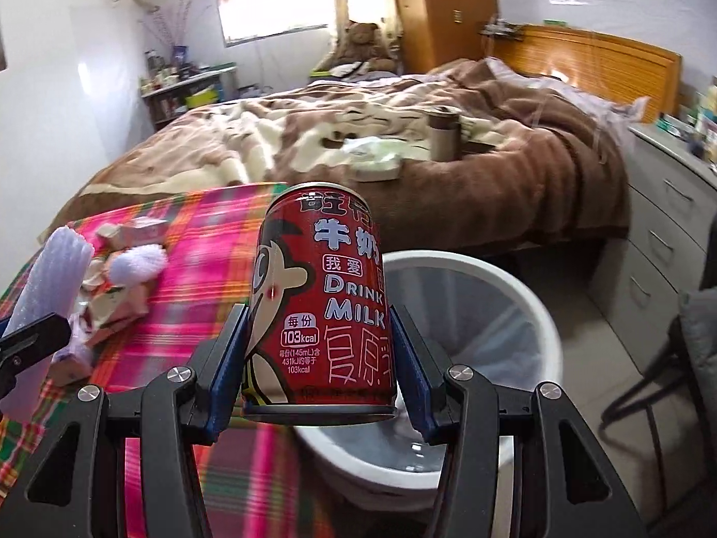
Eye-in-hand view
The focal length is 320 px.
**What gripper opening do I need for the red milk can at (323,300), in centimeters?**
About 4 centimeters.

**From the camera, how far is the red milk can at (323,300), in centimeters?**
9 centimeters, roughly.

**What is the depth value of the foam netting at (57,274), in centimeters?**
About 12 centimeters.

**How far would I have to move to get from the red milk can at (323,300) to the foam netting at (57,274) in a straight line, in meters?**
They're about 0.14 meters apart.

